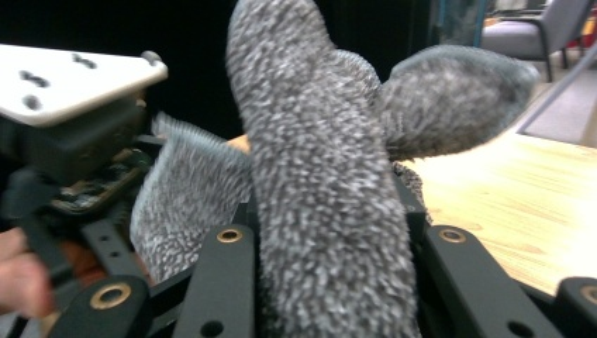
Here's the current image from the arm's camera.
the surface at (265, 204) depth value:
3 inches
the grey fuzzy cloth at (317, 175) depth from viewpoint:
3 inches
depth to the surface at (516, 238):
11 inches
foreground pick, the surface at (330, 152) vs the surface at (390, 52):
the surface at (330, 152)
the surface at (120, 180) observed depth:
6 inches
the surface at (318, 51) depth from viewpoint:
3 inches
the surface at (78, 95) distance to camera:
4 inches
